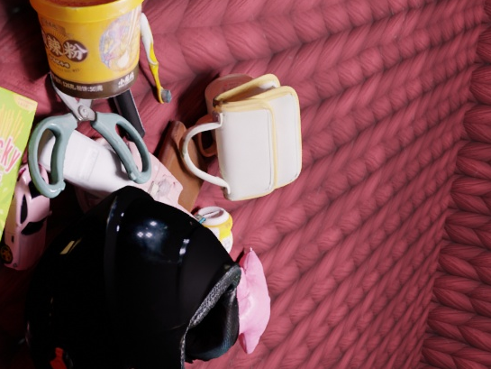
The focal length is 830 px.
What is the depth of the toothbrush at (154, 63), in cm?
101.5
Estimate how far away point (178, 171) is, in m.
1.143
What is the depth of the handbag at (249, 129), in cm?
114.9
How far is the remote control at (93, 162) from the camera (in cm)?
94.0
